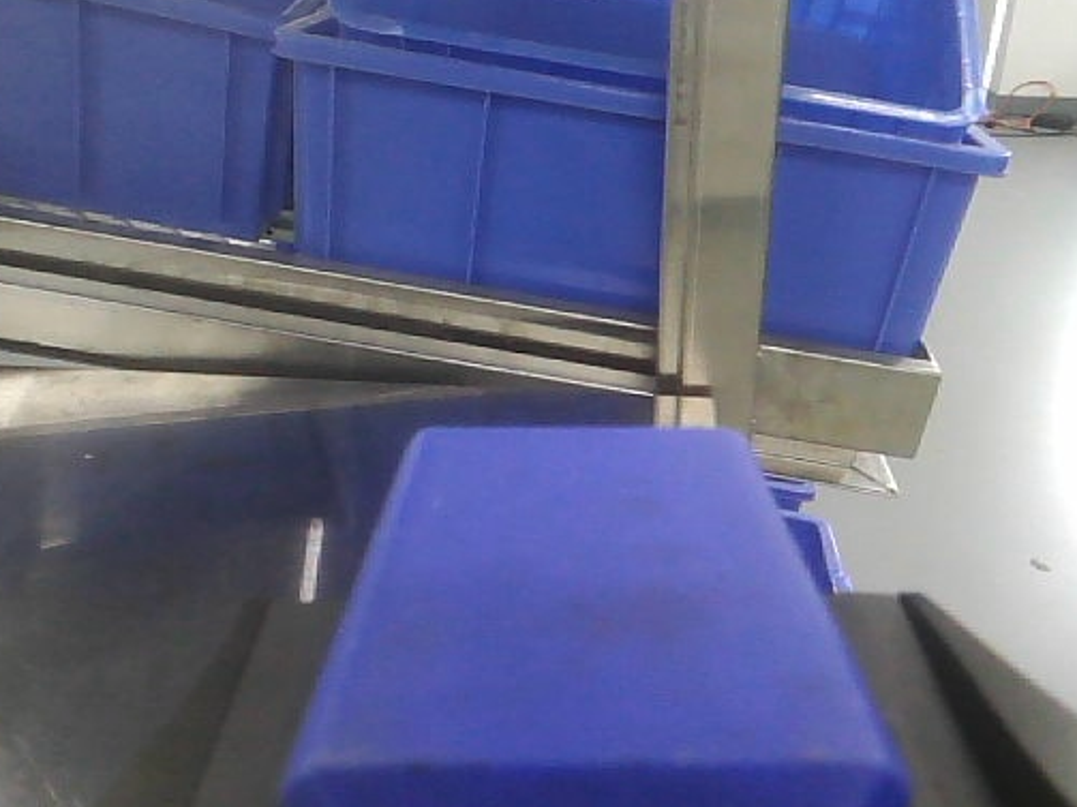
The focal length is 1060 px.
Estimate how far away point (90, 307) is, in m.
0.69
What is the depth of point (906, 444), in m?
0.72
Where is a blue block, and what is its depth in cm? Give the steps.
Pixel: (592, 713)
Opposite edges: (324, 678), (859, 678)
Apparent size = 859 - 324 = 535 px
True size ~ 3.9 cm
Depth = focal length * true size / apparent size = 1060 * 3.9 / 535 = 7.7 cm
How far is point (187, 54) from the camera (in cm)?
73.3
